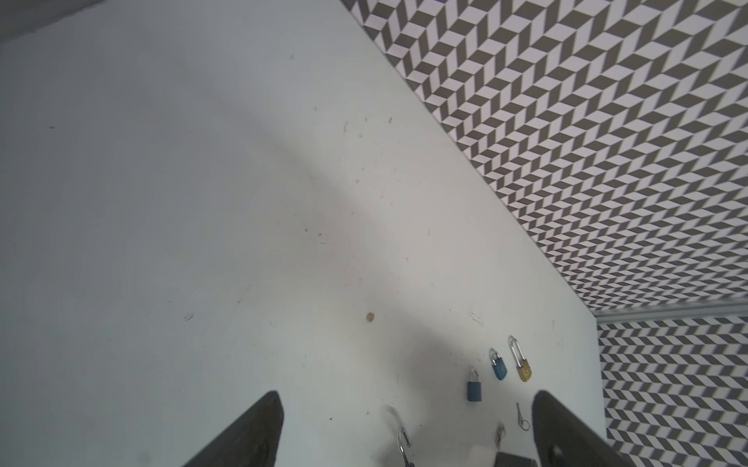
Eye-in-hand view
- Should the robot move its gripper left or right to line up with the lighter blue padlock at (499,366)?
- Right
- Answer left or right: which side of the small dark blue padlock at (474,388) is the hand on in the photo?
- Left
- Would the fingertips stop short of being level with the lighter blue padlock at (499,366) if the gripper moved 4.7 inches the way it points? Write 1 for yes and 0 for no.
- 1
